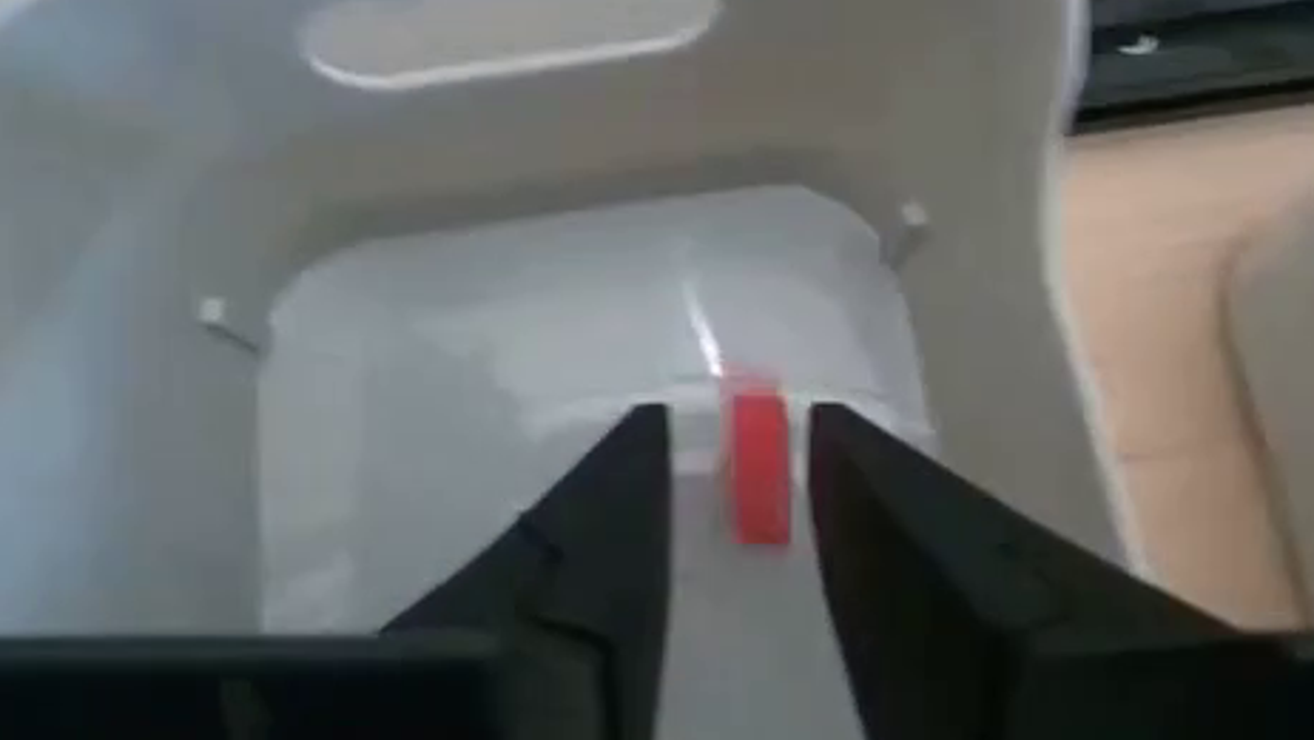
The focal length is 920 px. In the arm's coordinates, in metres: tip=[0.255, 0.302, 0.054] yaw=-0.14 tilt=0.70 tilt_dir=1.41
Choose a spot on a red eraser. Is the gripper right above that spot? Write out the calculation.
Red eraser: at (755, 405)
Where the gripper would land: (715, 506)
Gap right in the picture ≈ 0.007 m
Gap up in the picture ≈ 0.016 m
Picture right, in the arm's axes = (cos(yaw), sin(yaw)) = (cos(-0.14), sin(-0.14)) = (0.990, -0.140)
Picture up, in the arm's axes = (-sin(yaw), cos(yaw)) = (0.140, 0.990)
Move = gap right * picture right + gap up * picture up = 0.007 * (0.990, -0.140) + 0.016 * (0.140, 0.990) = (0.009, 0.015) m
Goal = tip + move = (0.255, 0.302) + (0.009, 0.015) = (0.264, 0.317) m
Length of the move = sqrt(0.009^2 + 0.015^2) = 0.017 m
Lined up (within 0.02 m)? 0.017 < 0.02, so yes
